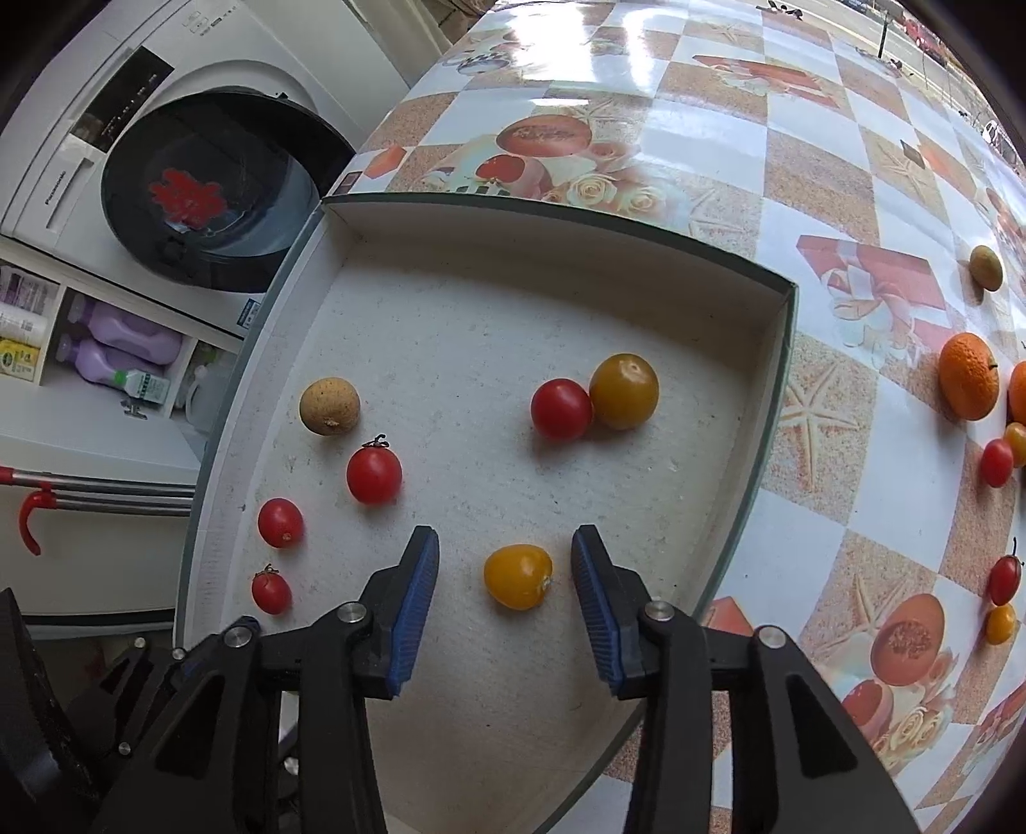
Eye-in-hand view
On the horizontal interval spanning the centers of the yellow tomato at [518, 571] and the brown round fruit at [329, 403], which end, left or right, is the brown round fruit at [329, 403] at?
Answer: left
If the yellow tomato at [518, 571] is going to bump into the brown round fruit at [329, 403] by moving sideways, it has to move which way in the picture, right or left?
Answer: left
